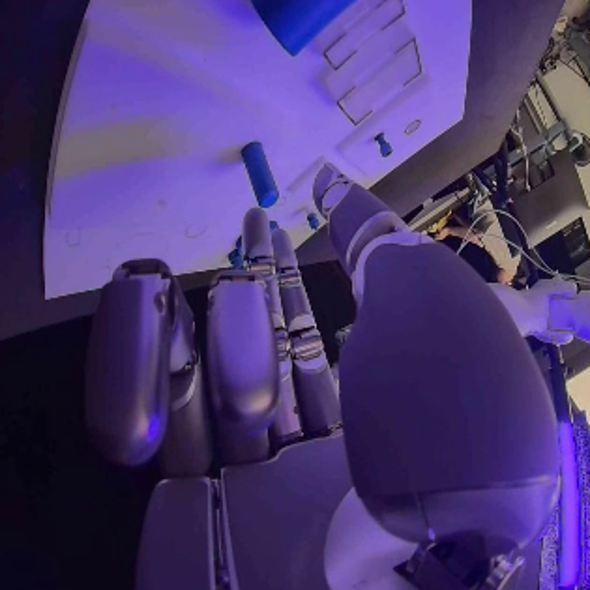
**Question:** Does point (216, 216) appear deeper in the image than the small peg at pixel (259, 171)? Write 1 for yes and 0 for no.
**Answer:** 1

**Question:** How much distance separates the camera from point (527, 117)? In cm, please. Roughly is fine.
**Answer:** around 107 cm

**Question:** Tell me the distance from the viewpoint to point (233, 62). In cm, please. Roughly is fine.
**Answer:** around 12 cm

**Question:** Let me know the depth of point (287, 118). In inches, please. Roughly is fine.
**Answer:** around 7 in

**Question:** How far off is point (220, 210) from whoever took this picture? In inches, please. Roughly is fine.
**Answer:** around 10 in

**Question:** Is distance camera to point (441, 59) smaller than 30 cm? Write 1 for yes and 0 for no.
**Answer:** 1

